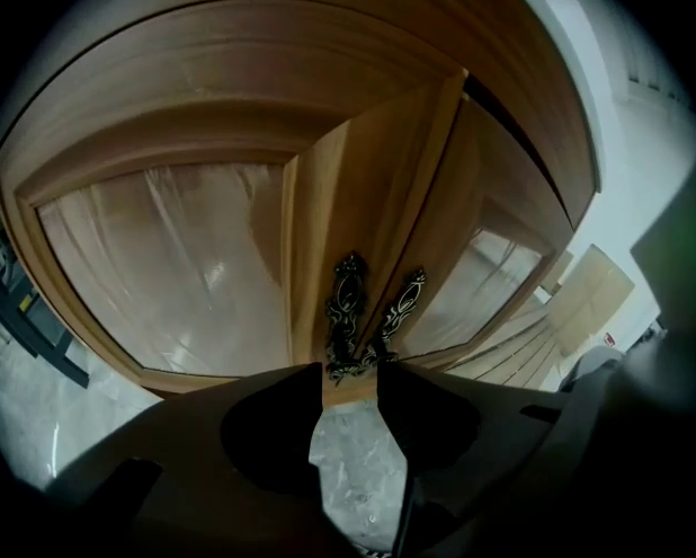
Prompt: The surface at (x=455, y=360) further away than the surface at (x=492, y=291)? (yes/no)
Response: yes

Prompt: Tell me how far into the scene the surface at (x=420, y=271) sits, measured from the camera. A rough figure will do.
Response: 10 centimetres

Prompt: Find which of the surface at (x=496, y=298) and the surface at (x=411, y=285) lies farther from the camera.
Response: the surface at (x=496, y=298)

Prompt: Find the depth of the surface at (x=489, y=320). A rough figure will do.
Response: 20 centimetres

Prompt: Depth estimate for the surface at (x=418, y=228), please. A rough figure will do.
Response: 8 centimetres

